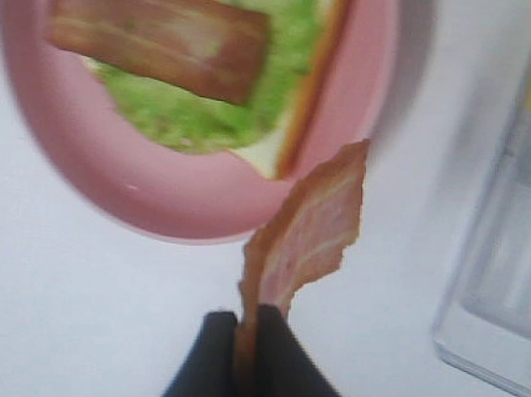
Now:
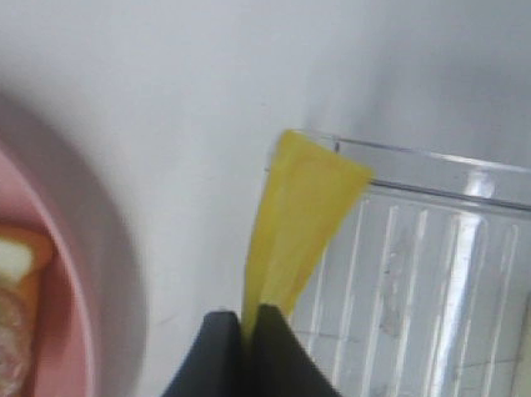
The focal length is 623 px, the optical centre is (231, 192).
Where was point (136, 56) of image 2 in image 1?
out of view
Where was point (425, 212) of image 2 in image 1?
out of view
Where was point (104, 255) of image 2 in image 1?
out of view
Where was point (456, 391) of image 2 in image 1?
out of view
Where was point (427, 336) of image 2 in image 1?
out of view
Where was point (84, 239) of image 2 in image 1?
out of view
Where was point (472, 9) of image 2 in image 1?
out of view
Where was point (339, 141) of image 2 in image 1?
out of view
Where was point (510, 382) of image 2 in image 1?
out of view
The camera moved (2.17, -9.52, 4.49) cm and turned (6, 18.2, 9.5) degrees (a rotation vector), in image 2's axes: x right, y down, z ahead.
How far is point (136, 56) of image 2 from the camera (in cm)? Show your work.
Match in image 1: out of view, so can't triangulate
Estimated depth: about 24.0 cm
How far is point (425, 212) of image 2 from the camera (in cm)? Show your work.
Match in image 1: out of view, so can't triangulate
Estimated depth: about 23.9 cm
